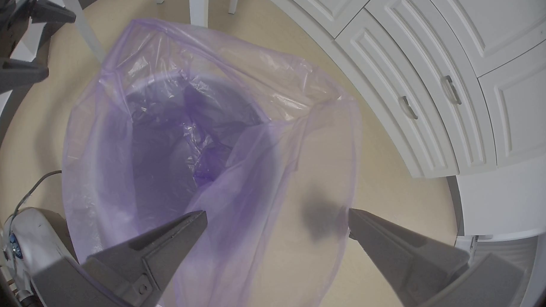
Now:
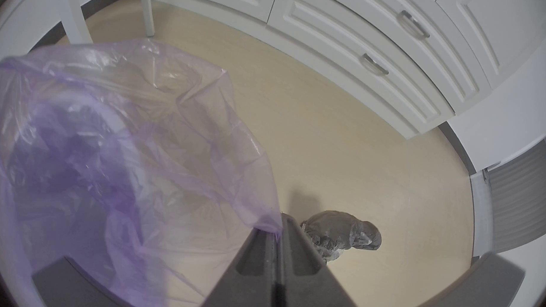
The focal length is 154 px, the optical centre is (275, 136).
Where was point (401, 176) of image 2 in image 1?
[394, 205]
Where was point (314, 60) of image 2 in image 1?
[361, 83]
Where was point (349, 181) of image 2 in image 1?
[353, 190]
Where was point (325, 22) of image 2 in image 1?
[382, 58]
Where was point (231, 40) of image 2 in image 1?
[299, 42]
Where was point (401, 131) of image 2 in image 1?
[410, 169]
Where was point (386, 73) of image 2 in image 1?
[416, 118]
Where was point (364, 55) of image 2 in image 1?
[403, 97]
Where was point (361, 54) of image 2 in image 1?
[401, 95]
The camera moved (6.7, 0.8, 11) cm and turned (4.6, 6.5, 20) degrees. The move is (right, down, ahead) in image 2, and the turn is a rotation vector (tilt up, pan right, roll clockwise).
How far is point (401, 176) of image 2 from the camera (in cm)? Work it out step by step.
Same point in image 1: (394, 205)
Lens distortion: too large to triangulate
Depth ~ 48.9 cm
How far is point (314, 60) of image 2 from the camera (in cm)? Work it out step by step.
Same point in image 1: (361, 83)
Lens distortion: too large to triangulate
Depth ~ 54.4 cm
